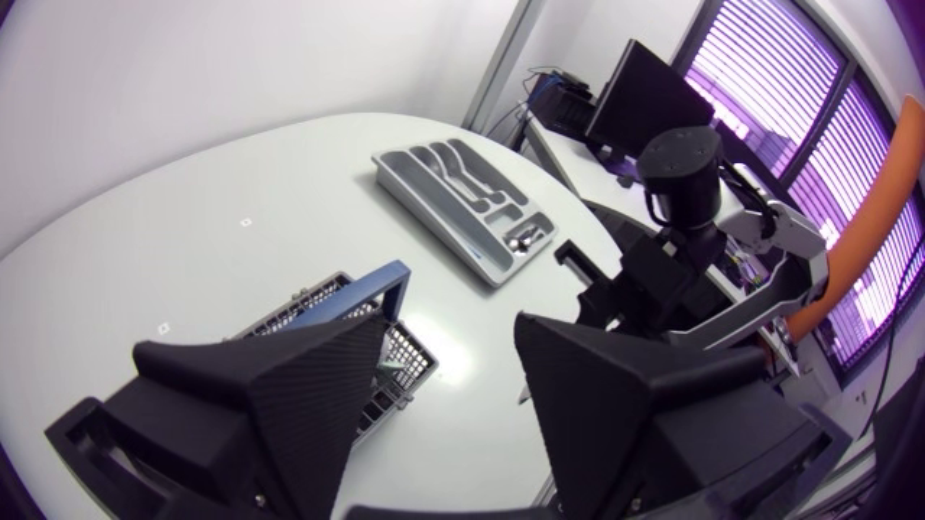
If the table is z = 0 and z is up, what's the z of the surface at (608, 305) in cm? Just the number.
27.0
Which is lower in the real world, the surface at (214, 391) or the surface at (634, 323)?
surface at (634, 323)
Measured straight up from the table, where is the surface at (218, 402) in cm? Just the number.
35.8
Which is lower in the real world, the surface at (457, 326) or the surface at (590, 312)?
surface at (457, 326)
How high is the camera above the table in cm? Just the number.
41.2
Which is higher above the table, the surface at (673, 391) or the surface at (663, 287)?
surface at (673, 391)
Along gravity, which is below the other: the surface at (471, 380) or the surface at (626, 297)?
surface at (471, 380)
